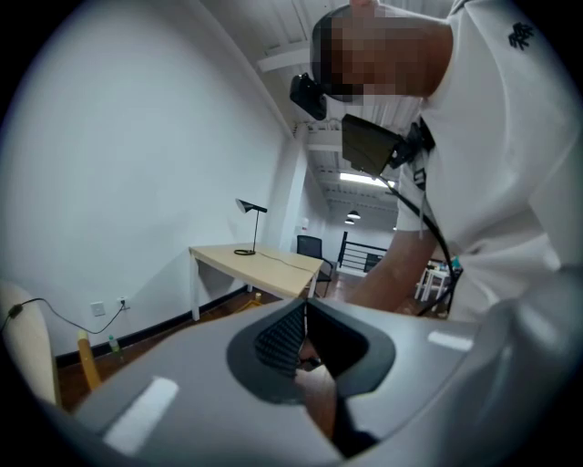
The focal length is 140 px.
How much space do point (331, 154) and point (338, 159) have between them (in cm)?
23.7

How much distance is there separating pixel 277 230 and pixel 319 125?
1958mm

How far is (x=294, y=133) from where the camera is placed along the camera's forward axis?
1.971m

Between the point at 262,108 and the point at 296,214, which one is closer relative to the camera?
the point at 262,108

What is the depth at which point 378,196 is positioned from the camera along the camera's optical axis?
3927mm

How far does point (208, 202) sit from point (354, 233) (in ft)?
14.147

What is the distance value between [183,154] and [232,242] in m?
0.937

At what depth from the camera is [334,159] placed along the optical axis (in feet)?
9.957

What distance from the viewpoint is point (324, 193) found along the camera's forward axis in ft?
14.974

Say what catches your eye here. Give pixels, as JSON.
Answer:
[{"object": "wall", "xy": [137, 181]}]

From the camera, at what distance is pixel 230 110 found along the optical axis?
37.93 inches

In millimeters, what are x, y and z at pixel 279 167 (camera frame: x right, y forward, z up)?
(-241, 1928, 922)

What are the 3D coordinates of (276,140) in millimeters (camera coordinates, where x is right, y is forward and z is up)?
(-265, 1718, 1238)

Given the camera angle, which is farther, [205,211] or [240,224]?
[240,224]

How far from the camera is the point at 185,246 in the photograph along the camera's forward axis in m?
0.911

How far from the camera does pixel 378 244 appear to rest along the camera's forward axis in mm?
4103

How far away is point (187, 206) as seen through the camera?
87.8cm

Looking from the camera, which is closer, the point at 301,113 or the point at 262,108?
the point at 262,108
